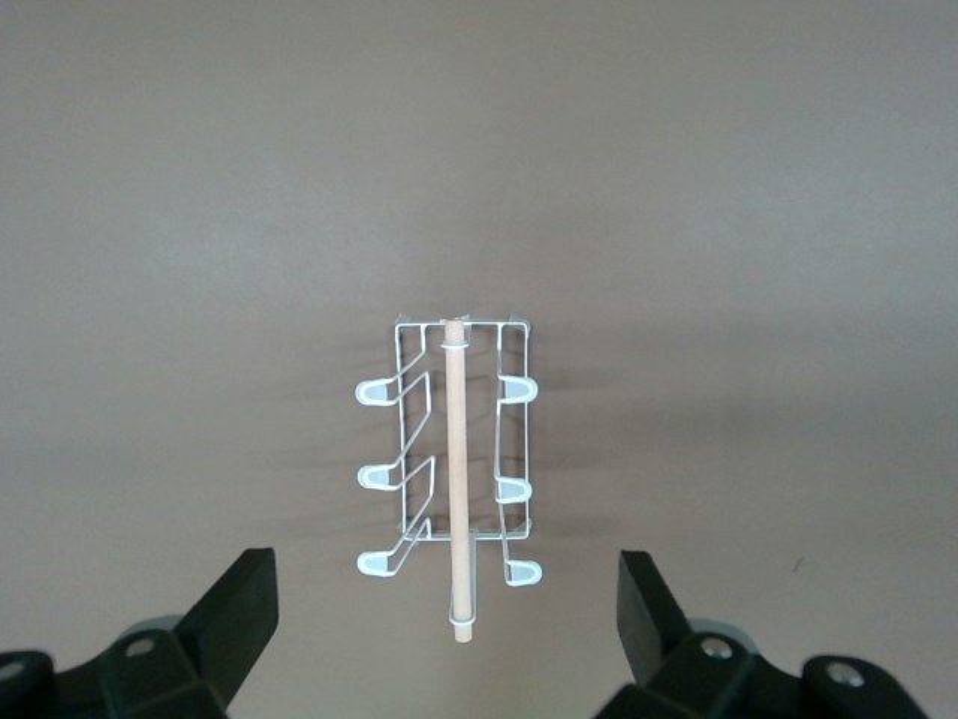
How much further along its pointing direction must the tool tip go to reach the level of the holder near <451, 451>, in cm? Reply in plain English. Still 26.3 centimeters.
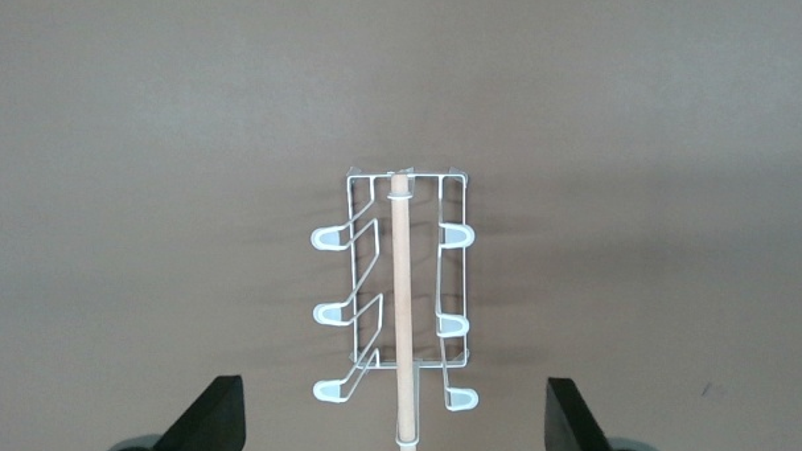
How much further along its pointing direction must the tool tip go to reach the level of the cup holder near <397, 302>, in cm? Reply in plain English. Still 25.8 centimeters.
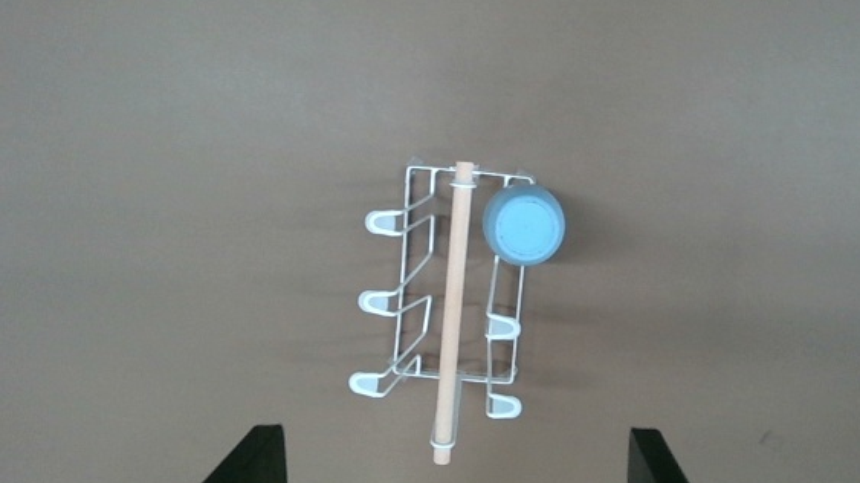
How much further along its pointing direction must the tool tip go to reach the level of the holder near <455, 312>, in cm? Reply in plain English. Still 31.0 centimeters.
